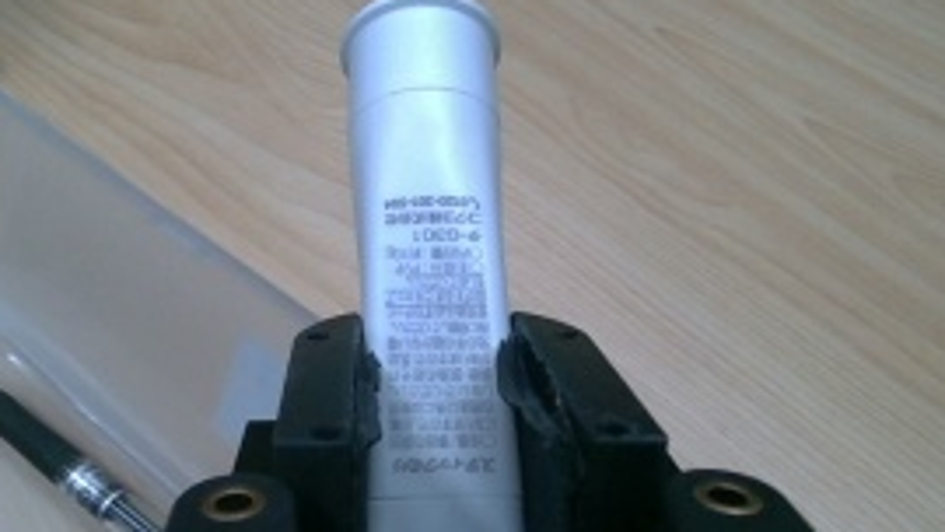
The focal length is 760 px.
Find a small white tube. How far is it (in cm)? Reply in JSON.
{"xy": [442, 474], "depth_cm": 9.1}
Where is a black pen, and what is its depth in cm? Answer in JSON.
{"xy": [43, 446], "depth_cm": 22.6}
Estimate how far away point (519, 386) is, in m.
0.092
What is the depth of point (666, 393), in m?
0.240
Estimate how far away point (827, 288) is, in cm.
26.1
